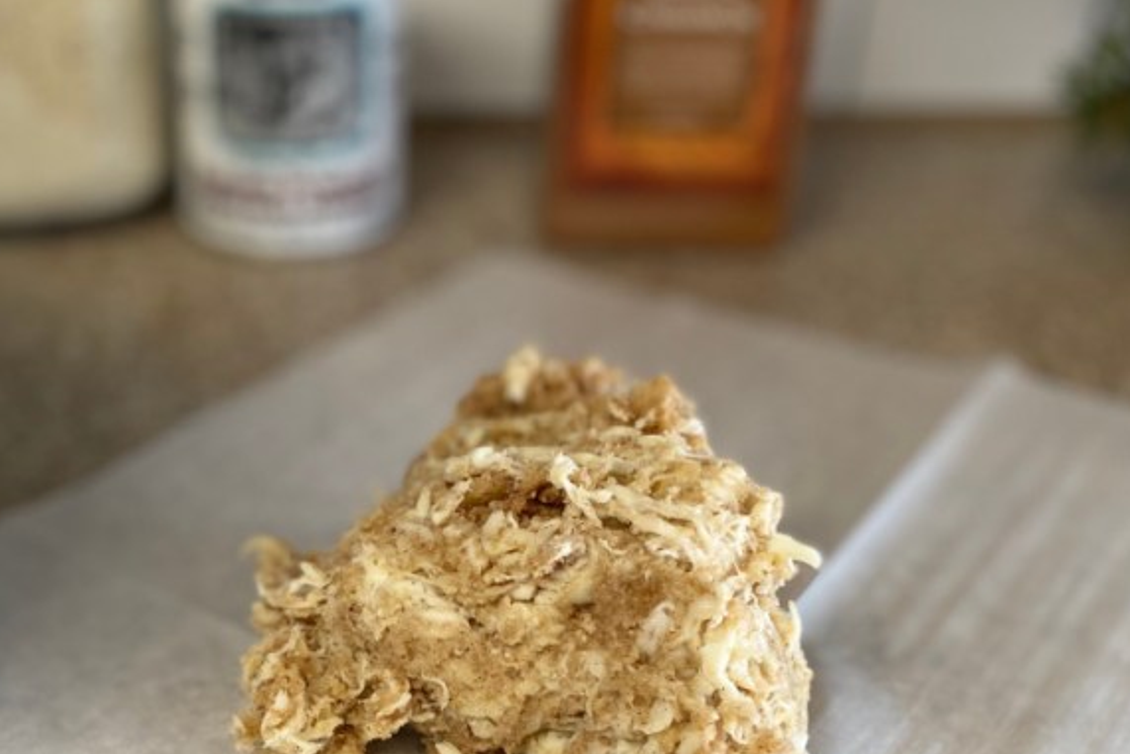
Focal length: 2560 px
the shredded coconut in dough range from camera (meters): 0.490
